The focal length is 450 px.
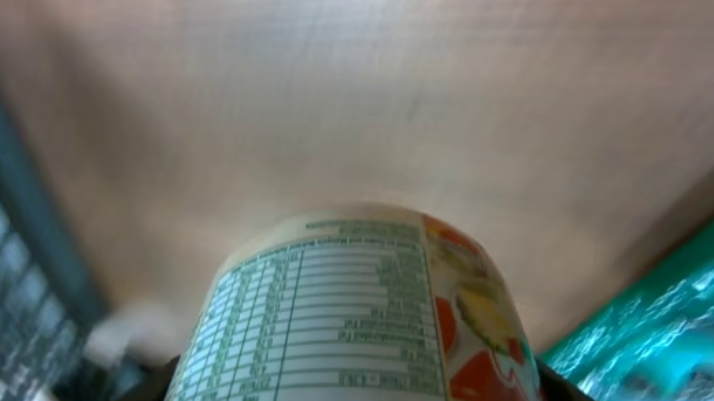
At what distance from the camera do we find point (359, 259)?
0.235 feet

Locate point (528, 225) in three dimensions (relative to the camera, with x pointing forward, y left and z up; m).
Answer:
(0.178, -0.069, -0.010)

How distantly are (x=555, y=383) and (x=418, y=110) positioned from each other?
124 millimetres

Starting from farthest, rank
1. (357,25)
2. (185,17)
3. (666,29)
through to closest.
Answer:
(185,17)
(357,25)
(666,29)

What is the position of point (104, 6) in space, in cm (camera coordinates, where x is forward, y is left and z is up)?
(24.6, 13.9, 10.7)

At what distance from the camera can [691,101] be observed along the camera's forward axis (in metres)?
0.13

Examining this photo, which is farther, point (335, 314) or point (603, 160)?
point (603, 160)

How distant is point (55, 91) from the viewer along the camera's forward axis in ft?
1.04

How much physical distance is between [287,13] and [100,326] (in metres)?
0.46

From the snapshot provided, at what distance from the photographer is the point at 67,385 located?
0.46 meters

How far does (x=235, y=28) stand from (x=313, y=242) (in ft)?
0.54

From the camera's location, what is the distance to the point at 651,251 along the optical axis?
0.16 meters

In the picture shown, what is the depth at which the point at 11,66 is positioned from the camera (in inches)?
13.08

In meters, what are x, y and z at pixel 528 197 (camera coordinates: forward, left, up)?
(0.173, -0.067, 0.001)

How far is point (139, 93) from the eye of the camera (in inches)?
10.54

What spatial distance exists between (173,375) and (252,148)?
0.572ft

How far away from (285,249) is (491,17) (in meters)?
0.12

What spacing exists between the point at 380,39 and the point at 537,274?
11.6cm

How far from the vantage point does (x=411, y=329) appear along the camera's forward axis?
62 mm

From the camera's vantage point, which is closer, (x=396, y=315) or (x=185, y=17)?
(x=396, y=315)

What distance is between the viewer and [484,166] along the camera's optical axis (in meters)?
0.18

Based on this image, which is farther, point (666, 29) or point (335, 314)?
point (666, 29)

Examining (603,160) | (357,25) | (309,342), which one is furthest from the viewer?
(357,25)
